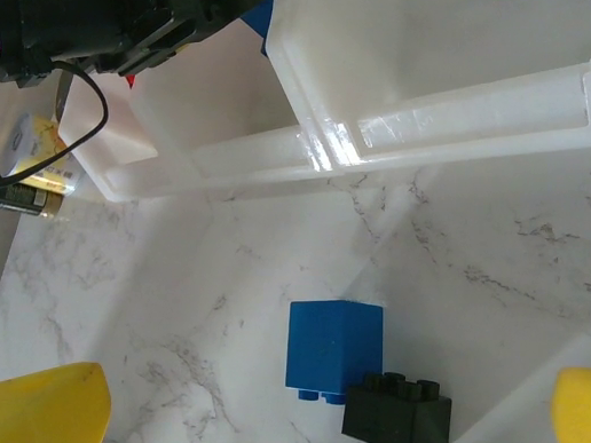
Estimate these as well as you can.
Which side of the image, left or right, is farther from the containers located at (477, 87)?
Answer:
left
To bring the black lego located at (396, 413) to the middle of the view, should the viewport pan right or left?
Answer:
right
